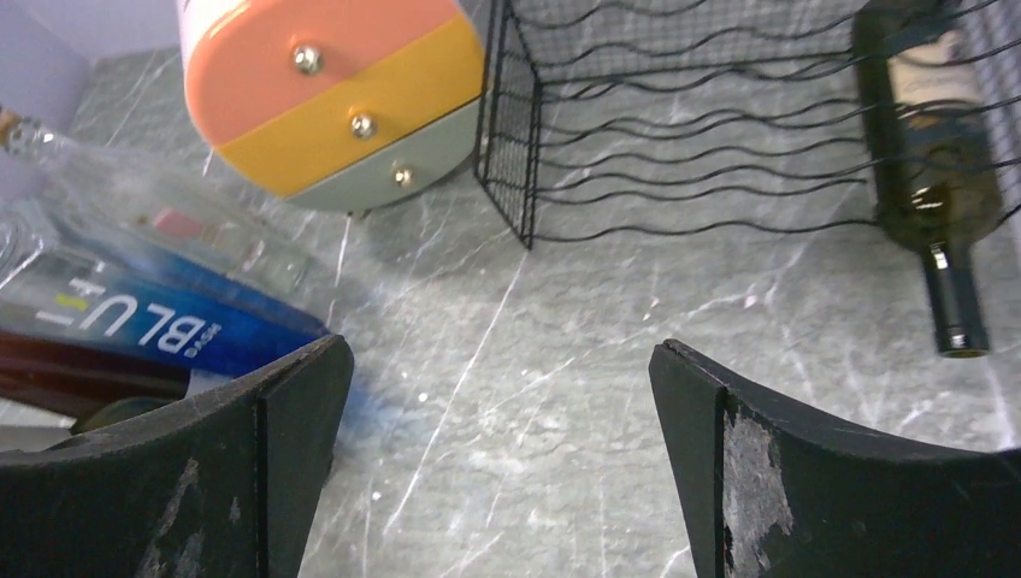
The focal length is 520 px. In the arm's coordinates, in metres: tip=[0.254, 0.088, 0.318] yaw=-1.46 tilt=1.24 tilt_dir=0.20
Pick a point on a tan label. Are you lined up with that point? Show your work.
Tan label: pixel (924, 83)
Going straight down, the gripper lands at: (606, 439)
Gap right in the image ≈ 0.254 m
Gap up in the image ≈ 0.240 m
Image right, in the arm's axes = (cos(yaw), sin(yaw)) = (cos(-1.46), sin(-1.46)) = (0.111, -0.994)
Image up, in the arm's axes = (-sin(yaw), cos(yaw)) = (0.994, 0.111)
Move = gap right × image right + gap up × image up = 0.254 × (0.111, -0.994) + 0.240 × (0.994, 0.111) = (0.267, -0.226) m
New position = tip + move = (0.254, 0.088) + (0.267, -0.226) = (0.521, -0.138) m
Length of the move = √(0.267² + (-0.226)²) = 0.350 m
Lined up (within 0.02 m)? 0.350 ≥ 0.02, so no
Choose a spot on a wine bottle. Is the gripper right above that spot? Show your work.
Wine bottle: pixel (937, 189)
Going straight down, the gripper lands at: (606, 439)
Gap right in the image ≈ 0.248 m
Gap up in the image ≈ 0.159 m
Image right, in the arm's axes = (cos(yaw), sin(yaw)) = (cos(-1.46), sin(-1.46)) = (0.111, -0.994)
Image up, in the arm's axes = (-sin(yaw), cos(yaw)) = (0.994, 0.111)
Move = gap right × image right + gap up × image up = 0.248 × (0.111, -0.994) + 0.159 × (0.994, 0.111) = (0.186, -0.229) m
New position = tip + move = (0.254, 0.088) + (0.186, -0.229) = (0.440, -0.141) m
Length of the move = √(0.186² + (-0.229)²) = 0.295 m
Lined up (within 0.02 m)? 0.295 ≥ 0.02, so no
